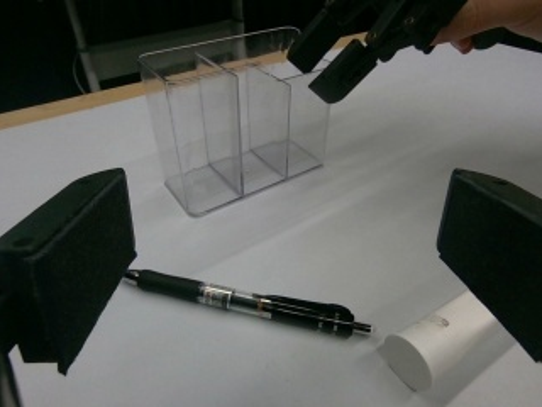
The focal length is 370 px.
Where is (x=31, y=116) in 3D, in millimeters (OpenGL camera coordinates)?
(-303, 110, -453)

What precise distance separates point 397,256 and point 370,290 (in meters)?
0.04

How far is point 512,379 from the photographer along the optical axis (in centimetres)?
17.9

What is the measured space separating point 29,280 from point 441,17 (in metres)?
0.23

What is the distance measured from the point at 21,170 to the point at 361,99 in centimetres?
36.2

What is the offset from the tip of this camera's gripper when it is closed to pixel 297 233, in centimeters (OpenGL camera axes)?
(1.2, -1.9, -14.8)

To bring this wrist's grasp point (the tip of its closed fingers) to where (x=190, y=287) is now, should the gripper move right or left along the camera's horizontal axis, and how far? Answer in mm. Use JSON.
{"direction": "left", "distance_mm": 53}

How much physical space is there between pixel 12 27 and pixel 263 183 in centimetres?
177.6

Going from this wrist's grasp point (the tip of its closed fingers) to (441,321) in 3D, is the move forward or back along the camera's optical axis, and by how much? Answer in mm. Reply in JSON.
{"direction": "forward", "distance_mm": 64}

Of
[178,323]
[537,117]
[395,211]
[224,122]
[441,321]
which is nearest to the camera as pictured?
[441,321]

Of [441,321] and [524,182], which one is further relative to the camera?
[524,182]

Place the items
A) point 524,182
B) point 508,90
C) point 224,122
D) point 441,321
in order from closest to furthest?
1. point 441,321
2. point 224,122
3. point 524,182
4. point 508,90

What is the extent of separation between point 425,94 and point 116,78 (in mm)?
1653

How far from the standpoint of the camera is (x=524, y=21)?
26.3 centimetres

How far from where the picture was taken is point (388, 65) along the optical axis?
20.62 inches

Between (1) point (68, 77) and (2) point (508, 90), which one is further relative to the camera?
(1) point (68, 77)

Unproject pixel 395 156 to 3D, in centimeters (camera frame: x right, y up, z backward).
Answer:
(11.2, 4.2, -33.5)

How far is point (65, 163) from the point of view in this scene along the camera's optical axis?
1.090ft

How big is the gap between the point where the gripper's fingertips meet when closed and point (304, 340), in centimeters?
11.0

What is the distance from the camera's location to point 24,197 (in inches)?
11.50

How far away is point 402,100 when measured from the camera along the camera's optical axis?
0.43 metres

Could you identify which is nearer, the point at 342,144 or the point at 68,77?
the point at 342,144

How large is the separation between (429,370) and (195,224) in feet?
0.57

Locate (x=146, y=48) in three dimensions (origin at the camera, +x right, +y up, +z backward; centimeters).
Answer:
(-58.5, 72.9, -170.7)

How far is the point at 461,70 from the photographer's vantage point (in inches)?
19.86

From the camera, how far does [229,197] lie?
0.927 feet

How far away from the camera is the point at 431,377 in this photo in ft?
0.53
